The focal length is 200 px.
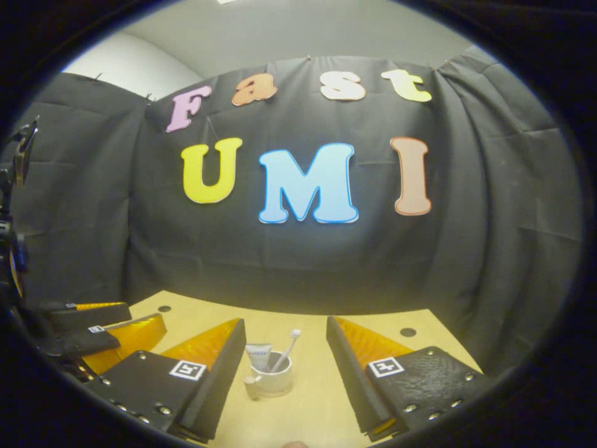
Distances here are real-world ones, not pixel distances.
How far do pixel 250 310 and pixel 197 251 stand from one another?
38.2 centimetres

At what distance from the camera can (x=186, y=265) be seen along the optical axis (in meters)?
0.81

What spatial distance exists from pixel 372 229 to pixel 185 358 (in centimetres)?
65.8

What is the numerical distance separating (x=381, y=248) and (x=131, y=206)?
50.96 inches

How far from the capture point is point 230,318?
58.2 centimetres

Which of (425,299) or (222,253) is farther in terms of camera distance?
(222,253)

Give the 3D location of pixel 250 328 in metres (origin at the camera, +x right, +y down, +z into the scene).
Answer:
(-0.147, 0.369, 0.535)

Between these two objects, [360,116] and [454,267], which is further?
[360,116]

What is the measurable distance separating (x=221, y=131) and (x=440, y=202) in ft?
3.22

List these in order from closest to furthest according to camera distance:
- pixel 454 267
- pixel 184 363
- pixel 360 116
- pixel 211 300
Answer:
pixel 184 363, pixel 454 267, pixel 360 116, pixel 211 300

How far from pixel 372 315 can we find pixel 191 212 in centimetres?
87.6

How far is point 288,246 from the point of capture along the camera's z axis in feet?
2.38

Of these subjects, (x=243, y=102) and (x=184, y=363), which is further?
(x=243, y=102)

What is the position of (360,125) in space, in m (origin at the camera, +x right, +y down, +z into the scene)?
(0.246, -0.435, 0.669)

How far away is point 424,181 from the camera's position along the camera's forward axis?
604mm

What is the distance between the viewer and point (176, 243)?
818 millimetres

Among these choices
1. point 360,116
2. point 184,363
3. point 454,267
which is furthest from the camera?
point 360,116

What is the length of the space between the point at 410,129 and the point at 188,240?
1092 millimetres

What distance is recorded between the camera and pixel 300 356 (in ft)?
1.32

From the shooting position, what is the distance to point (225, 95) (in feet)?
2.64

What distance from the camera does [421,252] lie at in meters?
0.62

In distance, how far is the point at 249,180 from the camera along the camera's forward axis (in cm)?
76.6

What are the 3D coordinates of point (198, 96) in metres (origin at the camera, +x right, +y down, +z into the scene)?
(-0.566, -0.863, 0.837)
